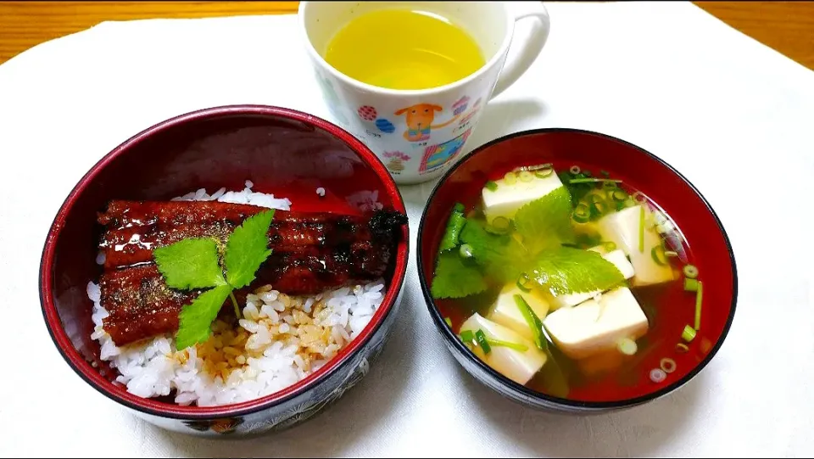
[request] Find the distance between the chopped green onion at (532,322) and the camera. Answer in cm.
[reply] 25.9 cm
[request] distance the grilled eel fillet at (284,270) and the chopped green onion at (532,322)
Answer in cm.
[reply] 9.2 cm
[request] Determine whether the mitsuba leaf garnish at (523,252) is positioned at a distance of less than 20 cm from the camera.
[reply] No
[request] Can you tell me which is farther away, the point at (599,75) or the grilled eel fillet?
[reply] The point at (599,75)
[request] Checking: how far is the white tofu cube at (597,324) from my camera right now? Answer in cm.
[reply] 25.6 cm
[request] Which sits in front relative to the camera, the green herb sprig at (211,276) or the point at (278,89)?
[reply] The green herb sprig at (211,276)
